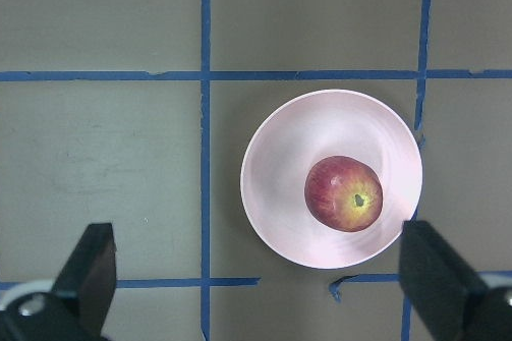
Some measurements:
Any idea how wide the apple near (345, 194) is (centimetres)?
Roughly 7.6 cm.
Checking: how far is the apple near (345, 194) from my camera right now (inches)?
It's about 18.3 in away.
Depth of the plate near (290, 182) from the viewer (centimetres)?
Maybe 52.9 cm.
